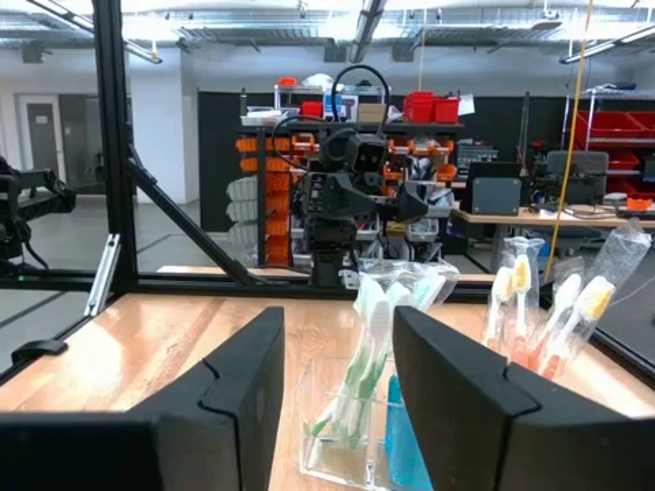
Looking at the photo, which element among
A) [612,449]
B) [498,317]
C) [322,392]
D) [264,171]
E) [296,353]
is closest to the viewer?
[612,449]

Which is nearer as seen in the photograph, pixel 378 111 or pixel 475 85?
pixel 378 111

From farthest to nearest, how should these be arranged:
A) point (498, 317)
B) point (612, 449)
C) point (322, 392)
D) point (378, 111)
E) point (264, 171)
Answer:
point (264, 171) → point (378, 111) → point (322, 392) → point (498, 317) → point (612, 449)

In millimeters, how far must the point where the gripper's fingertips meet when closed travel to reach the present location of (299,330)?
537

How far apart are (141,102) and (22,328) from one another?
11.522ft

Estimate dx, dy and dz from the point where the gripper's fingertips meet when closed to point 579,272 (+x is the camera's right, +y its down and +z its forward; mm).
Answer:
(206, 3, 272)

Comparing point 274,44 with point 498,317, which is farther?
point 274,44

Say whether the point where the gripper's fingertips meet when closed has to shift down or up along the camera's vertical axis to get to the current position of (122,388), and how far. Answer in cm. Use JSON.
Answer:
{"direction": "down", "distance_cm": 13.7}

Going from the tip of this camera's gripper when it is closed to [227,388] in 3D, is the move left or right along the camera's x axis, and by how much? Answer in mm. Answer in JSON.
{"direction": "left", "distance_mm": 18}

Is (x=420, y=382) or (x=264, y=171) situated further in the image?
(x=264, y=171)

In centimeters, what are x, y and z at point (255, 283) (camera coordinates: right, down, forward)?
(-12.7, 6.6, 76.7)

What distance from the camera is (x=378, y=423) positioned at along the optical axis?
0.366m

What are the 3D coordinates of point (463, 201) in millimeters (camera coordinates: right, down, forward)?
(738, -242, 2479)

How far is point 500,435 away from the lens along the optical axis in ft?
0.205

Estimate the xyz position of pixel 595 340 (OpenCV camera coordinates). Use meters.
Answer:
(0.365, 0.130, 0.626)

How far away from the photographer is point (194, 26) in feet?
14.948

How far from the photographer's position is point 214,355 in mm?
76

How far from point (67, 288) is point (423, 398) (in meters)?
0.833

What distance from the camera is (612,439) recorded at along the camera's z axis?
1.72 inches

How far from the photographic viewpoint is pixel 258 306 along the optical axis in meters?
0.720

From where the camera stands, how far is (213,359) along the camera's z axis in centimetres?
7.4

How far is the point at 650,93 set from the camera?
4.797 meters

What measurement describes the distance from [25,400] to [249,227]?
8.505 feet

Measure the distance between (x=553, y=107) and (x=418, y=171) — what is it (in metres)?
2.477

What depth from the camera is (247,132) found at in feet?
9.581

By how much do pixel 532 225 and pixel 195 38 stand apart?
4470 mm

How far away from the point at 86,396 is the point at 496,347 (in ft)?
1.330
